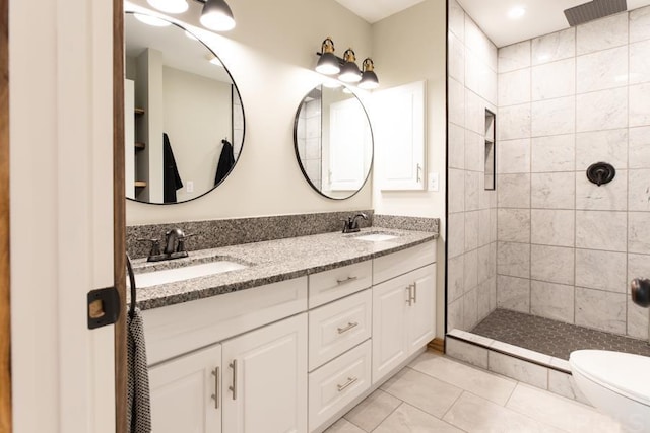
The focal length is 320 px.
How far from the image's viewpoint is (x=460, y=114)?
2.44 metres

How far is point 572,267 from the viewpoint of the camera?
8.90ft

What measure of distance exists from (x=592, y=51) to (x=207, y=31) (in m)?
2.88

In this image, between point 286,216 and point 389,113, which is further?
point 389,113

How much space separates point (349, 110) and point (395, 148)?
0.46m

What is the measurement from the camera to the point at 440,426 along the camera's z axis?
159cm

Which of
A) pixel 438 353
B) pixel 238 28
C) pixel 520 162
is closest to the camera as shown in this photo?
pixel 238 28

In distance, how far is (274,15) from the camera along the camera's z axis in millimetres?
1954

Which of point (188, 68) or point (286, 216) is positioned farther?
point (286, 216)

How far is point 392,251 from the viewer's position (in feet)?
5.69

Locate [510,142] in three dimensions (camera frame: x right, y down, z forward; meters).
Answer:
(1.71, -0.68, 2.99)

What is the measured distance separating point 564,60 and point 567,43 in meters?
0.14

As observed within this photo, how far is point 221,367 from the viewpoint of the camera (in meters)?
1.05

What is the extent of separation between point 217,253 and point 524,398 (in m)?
1.87

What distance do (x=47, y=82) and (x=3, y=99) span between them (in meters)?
0.06

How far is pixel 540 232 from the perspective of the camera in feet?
9.39

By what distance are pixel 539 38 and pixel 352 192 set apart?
215 cm

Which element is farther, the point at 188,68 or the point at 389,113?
the point at 389,113

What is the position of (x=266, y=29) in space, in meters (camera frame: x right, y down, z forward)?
(-0.34, -1.10, 1.91)

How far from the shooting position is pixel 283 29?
2.01 metres

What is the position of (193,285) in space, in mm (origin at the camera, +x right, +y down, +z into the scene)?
(-403, 212, 995)

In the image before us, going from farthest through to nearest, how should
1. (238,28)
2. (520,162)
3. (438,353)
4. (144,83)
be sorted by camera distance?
1. (520,162)
2. (438,353)
3. (238,28)
4. (144,83)

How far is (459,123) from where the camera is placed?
2.43 metres
